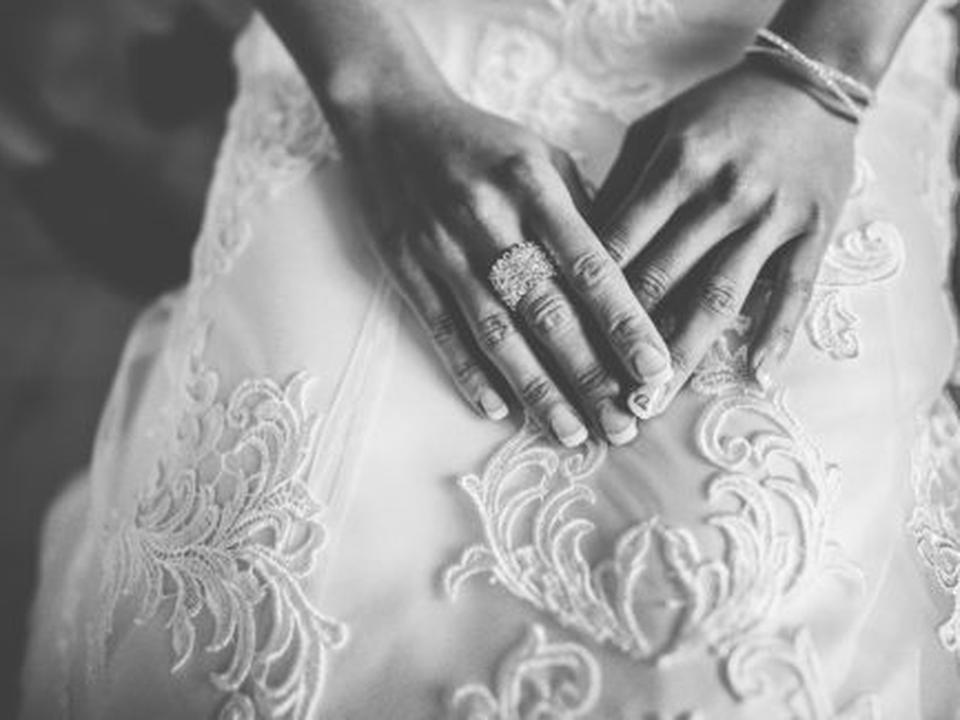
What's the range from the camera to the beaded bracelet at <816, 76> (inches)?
20.3 in
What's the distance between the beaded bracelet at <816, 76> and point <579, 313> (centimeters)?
15.8 cm
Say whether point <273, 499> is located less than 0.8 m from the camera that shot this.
yep
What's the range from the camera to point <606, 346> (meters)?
0.466 m
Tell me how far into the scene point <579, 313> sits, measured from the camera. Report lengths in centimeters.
46.9 cm
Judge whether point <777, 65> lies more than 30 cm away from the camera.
yep
